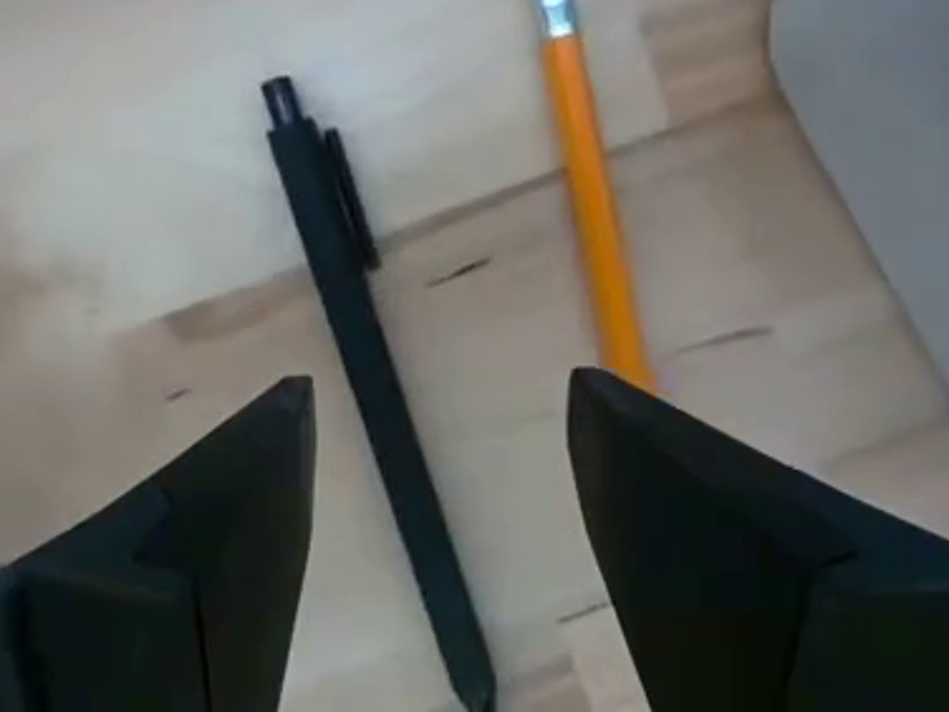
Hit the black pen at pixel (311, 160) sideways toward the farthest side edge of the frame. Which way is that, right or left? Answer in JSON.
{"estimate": "right"}
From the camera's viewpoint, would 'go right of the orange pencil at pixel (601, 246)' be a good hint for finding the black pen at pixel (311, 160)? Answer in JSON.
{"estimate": "no"}
